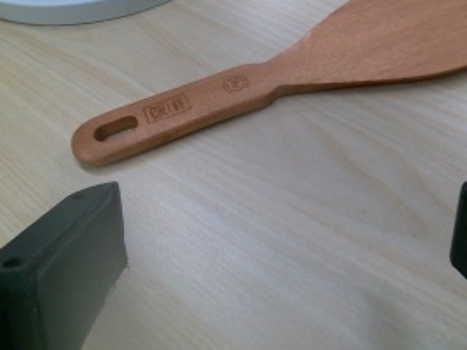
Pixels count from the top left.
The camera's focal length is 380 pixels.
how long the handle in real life I'd put the handle at 9.4 centimeters.
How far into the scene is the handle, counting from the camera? Depth: 17.0 centimeters.
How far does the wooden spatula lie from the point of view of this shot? Its depth is about 19.0 centimeters.
